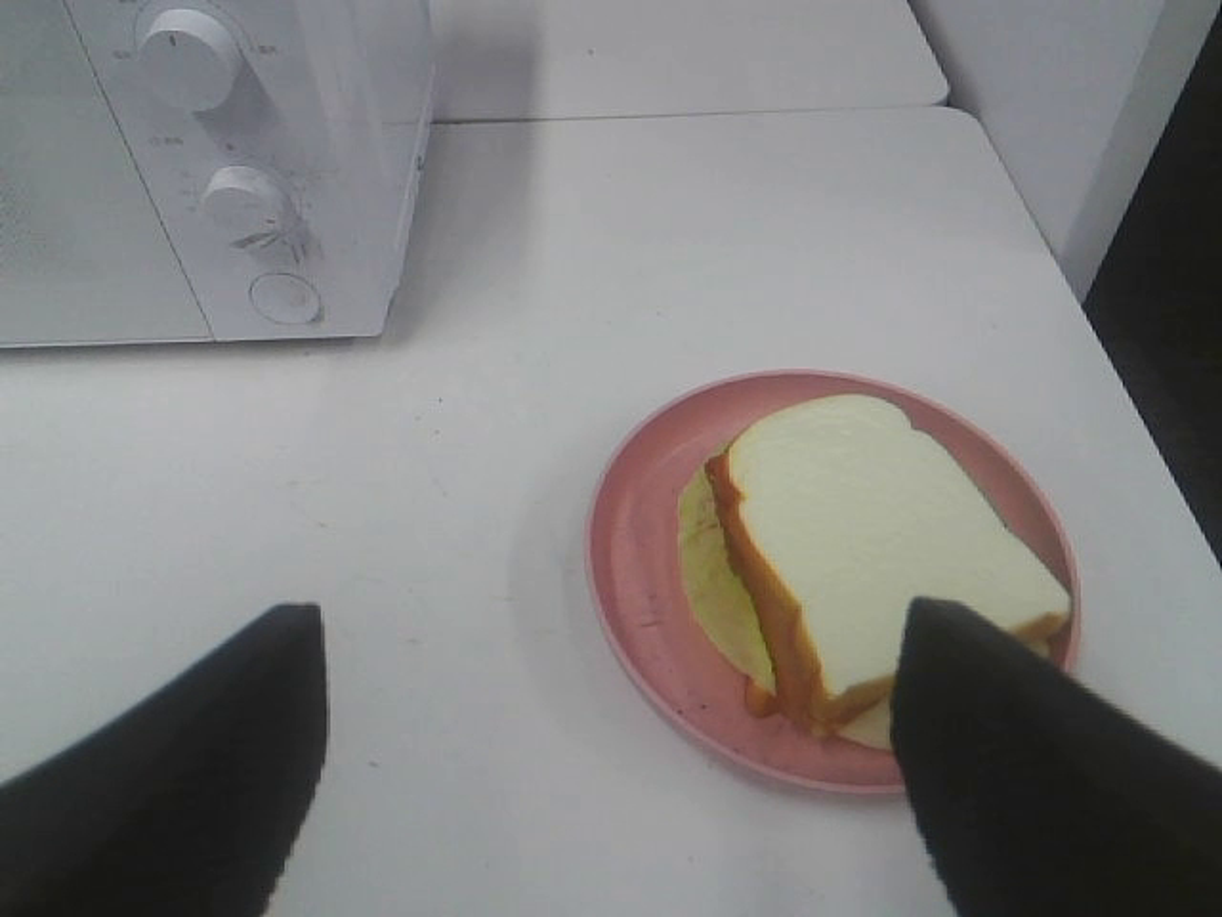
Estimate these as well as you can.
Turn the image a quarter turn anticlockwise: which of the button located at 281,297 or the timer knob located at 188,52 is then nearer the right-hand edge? the button
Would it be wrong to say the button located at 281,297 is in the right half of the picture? yes
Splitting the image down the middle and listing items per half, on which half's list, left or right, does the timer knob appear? left
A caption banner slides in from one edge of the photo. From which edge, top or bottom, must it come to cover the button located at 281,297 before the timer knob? bottom
